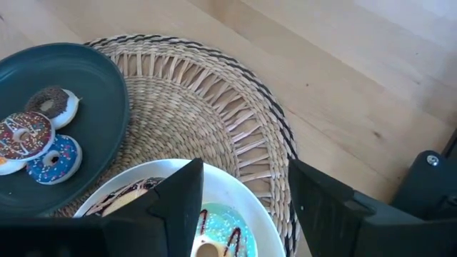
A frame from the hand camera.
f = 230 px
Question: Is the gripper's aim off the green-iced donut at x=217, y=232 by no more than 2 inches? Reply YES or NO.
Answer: NO

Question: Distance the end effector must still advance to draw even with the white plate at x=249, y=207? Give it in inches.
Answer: 2.7

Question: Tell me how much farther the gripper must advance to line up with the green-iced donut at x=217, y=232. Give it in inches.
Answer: 1.9

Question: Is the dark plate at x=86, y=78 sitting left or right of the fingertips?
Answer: left

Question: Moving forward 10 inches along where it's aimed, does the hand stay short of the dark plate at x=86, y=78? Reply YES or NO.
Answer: NO

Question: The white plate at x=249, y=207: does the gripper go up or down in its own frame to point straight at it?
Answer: down

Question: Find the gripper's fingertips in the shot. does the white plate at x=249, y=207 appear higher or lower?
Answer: lower

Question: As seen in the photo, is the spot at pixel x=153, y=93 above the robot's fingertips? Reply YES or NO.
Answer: YES

